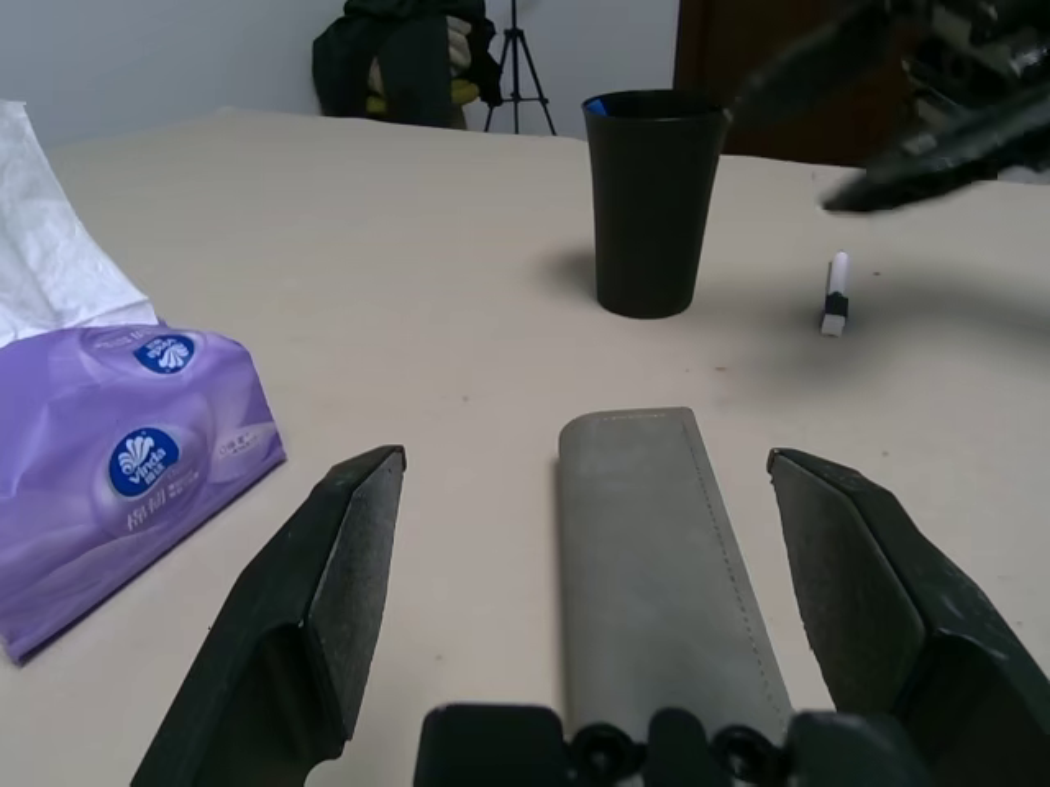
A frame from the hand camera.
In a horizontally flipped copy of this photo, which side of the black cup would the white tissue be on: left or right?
right

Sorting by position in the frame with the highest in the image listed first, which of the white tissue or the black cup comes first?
the black cup

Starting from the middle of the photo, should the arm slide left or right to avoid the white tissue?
right

